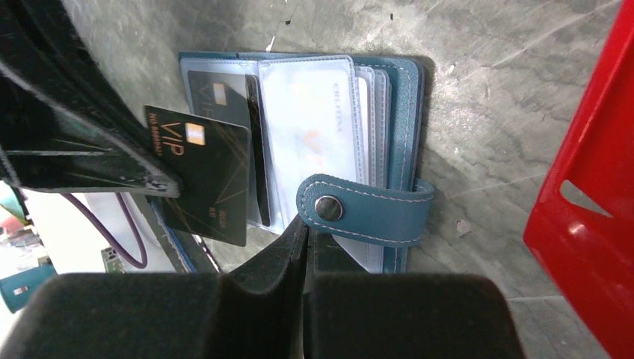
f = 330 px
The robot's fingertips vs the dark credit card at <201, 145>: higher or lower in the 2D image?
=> Lower
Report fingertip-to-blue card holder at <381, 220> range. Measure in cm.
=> 5.1 cm
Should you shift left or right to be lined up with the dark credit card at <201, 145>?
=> Left
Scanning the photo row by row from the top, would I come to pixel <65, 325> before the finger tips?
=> No
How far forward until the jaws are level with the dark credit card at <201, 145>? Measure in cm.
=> 3.7 cm
